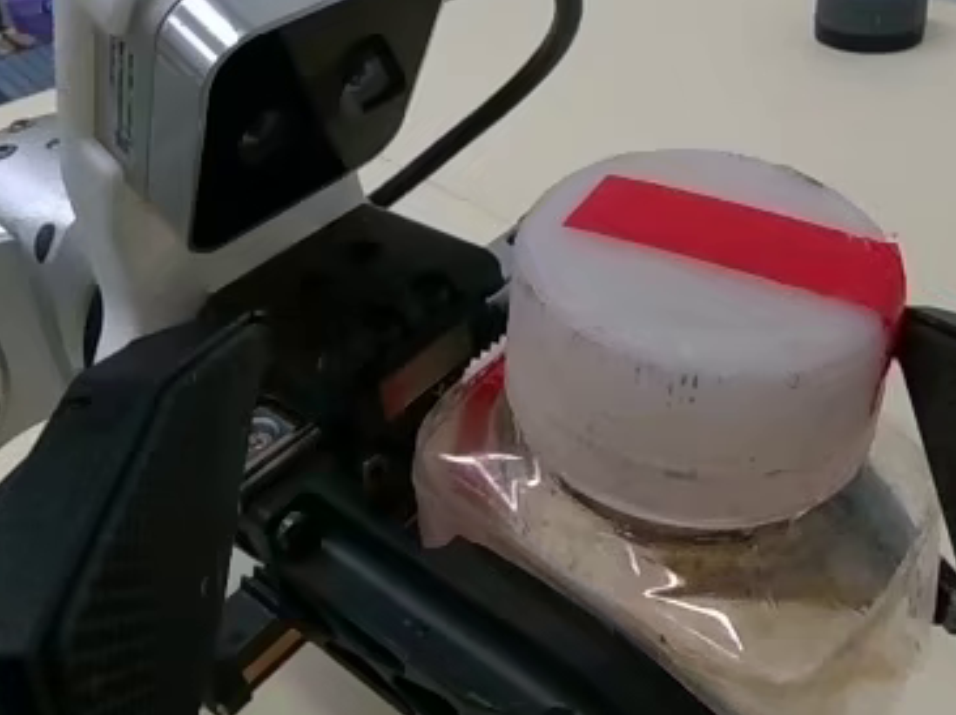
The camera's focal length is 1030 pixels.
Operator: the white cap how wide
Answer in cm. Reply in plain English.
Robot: That'd be about 3.6 centimetres.
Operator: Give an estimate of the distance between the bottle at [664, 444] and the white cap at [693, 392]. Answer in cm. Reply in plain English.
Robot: That's roughly 0.7 centimetres.
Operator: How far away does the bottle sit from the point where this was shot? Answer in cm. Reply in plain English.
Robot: 9.6 centimetres.
